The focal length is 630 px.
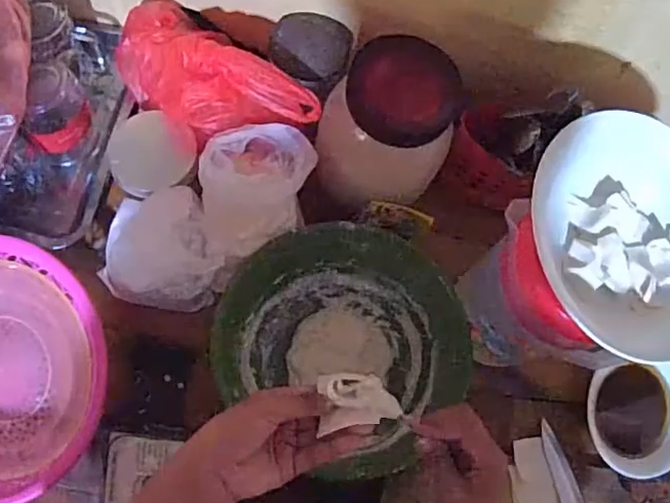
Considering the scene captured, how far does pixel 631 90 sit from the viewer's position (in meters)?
0.643

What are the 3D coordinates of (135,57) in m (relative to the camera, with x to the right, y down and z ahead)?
(-0.201, -0.195, 0.596)

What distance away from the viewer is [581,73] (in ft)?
2.055

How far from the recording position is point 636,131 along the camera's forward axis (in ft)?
1.482

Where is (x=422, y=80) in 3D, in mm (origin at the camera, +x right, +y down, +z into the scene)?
(77, -150, 539)

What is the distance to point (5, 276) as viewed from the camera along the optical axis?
1.893ft

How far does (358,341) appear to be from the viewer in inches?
25.61

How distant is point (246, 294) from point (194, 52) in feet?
0.776

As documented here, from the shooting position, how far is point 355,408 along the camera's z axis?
16.29 inches

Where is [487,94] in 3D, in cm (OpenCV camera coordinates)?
(16.0, -16.4, 63.5)

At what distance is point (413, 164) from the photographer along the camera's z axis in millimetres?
610

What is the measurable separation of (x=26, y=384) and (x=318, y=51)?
0.450 metres

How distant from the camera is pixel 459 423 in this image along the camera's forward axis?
44.9 cm

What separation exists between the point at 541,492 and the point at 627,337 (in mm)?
280

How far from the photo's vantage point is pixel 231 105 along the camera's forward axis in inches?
21.96
